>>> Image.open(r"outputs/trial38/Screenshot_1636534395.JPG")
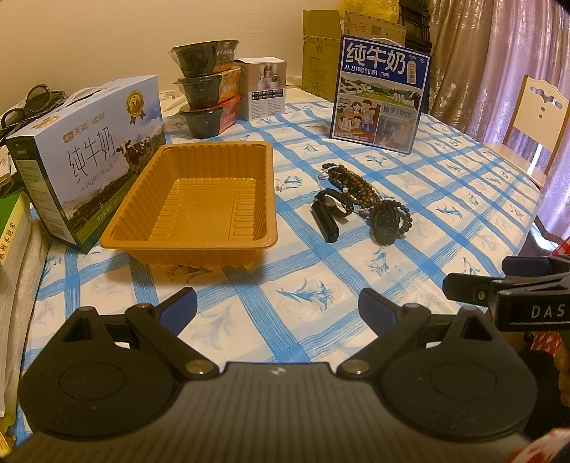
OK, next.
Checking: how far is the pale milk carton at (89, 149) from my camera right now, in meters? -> ~0.302 m.
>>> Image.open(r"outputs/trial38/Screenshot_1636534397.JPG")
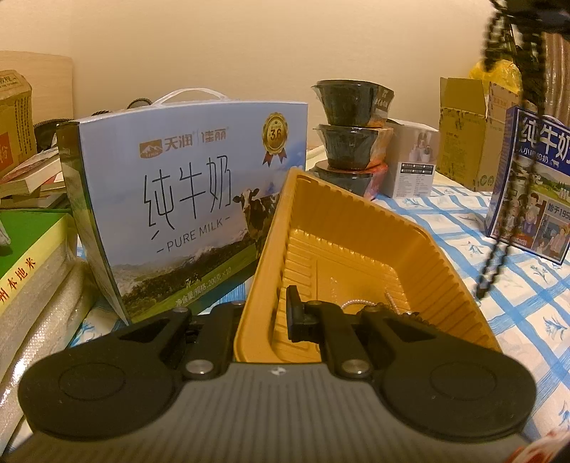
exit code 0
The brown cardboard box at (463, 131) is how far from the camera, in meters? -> ~0.750 m.
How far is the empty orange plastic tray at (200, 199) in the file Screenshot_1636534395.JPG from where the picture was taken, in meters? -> ~0.439 m.
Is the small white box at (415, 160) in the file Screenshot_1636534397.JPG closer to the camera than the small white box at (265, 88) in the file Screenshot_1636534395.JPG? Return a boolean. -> True
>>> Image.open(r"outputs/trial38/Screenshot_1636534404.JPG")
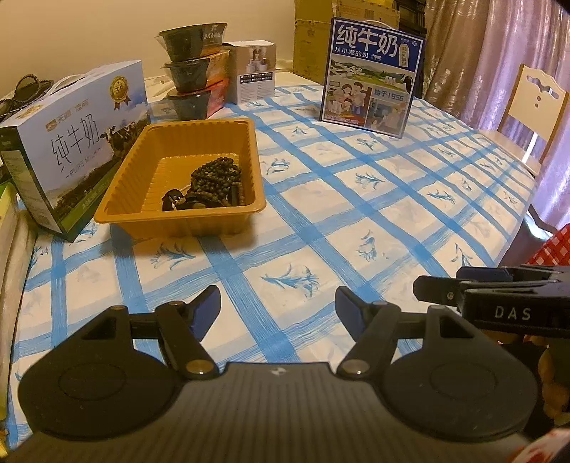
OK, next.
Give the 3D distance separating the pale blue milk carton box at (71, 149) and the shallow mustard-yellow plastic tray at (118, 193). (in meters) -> ~0.104 m.
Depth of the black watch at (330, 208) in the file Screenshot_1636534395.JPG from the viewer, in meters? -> ~0.419 m.
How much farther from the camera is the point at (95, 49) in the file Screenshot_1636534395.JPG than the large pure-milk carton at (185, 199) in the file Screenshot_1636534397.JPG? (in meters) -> 0.548 m.
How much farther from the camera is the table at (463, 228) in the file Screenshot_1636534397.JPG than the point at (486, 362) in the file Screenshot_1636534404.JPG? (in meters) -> 0.413 m.
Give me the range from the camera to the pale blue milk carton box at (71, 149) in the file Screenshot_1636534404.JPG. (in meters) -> ~0.284 m.
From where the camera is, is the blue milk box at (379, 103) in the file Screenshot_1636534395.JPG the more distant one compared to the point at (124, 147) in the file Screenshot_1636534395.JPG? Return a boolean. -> True
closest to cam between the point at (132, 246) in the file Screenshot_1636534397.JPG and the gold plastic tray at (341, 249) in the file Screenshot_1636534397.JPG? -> The point at (132, 246) in the file Screenshot_1636534397.JPG.
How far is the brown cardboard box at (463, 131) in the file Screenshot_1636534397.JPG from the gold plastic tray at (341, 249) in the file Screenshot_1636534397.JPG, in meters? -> ~0.818 m.
